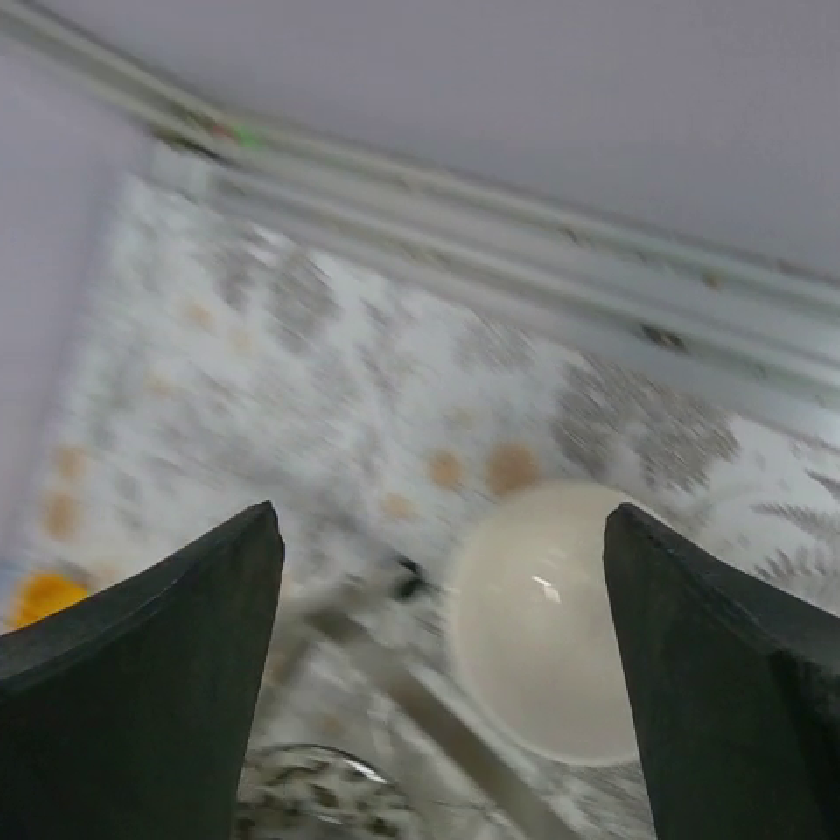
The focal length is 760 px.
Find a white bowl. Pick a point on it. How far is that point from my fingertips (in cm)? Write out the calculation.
Where the fingertips would meet: at (440, 522), depth ≈ 14.9 cm
White bowl: at (532, 643), depth ≈ 32.8 cm
Ahead = object depth - fingertip depth = 32.8 - 14.9 = 17.9 cm
Right of the fingertips ≈ 3.9 cm
Down from the fingertips ≈ 7.5 cm
Straight-line distance = √(ahead² + right² + down²) = √(17.9² + 3.9² + 7.5²) = 19.8 cm
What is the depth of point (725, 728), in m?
0.084
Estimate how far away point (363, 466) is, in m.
0.437
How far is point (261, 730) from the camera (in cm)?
46.5
